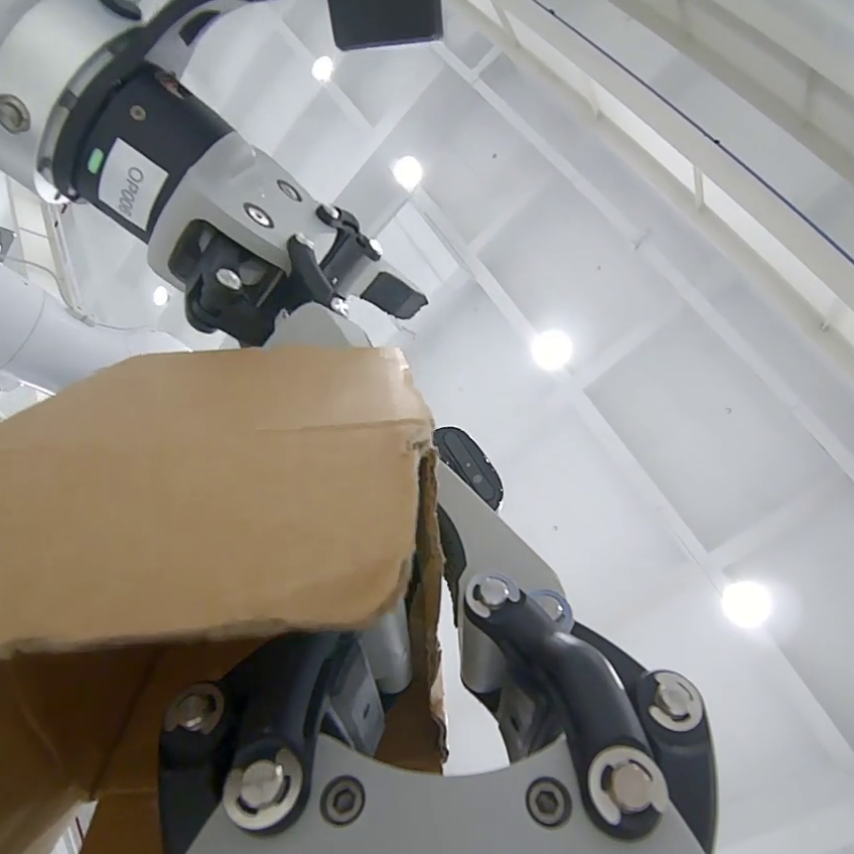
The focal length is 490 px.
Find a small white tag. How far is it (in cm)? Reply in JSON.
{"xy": [129, 177], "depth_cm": 15.6}
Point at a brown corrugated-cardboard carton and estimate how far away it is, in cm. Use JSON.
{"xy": [17, 598], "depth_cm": 5.5}
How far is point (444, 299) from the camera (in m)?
5.855
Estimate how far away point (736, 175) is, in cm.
380.1
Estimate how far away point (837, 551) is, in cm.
404.8
